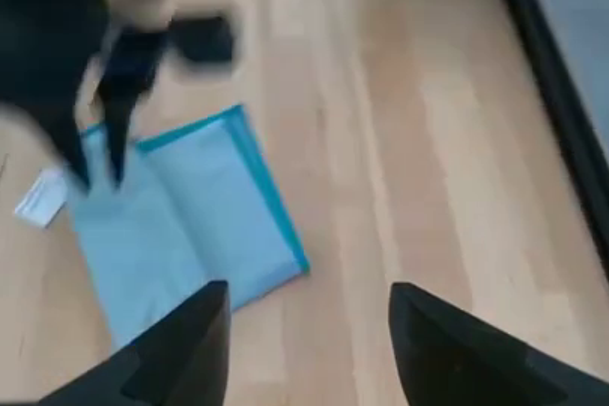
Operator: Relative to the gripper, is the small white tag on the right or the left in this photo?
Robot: Left.
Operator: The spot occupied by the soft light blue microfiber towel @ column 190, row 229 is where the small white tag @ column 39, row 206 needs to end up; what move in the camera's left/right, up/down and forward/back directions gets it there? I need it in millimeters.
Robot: Right by 132 millimeters, down by 20 millimeters and back by 19 millimeters.
